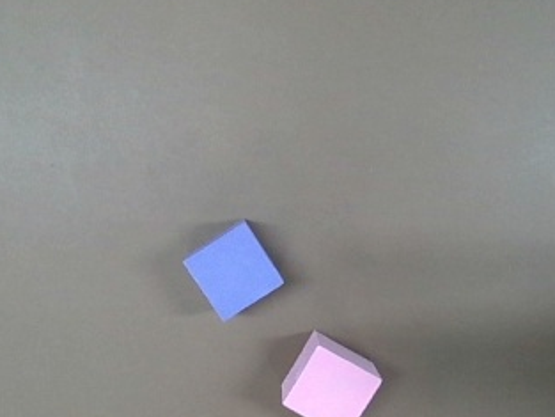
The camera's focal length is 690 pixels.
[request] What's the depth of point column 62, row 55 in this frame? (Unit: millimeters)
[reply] It's 605 mm away.
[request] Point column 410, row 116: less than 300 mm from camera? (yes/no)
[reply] no
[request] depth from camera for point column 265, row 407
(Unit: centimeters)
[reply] I'd say 63 cm.
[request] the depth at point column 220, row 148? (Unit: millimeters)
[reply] Depth: 616 mm.
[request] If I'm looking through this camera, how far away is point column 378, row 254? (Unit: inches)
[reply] 25 in from the camera.
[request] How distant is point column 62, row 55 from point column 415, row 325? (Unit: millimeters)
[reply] Close to 397 mm.
